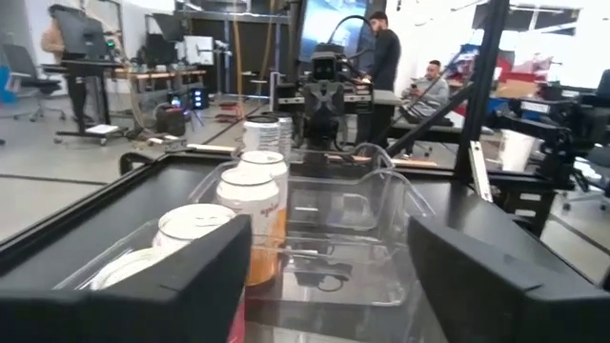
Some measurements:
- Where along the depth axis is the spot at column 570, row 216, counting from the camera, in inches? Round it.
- 110 inches.
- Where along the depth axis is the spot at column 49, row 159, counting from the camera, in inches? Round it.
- 137 inches.
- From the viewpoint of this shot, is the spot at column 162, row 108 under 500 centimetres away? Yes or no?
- Yes.
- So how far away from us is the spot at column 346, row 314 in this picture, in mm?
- 323 millimetres.
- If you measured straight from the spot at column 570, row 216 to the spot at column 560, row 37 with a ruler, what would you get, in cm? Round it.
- 215 centimetres.
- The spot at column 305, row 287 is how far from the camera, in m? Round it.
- 0.36 metres.
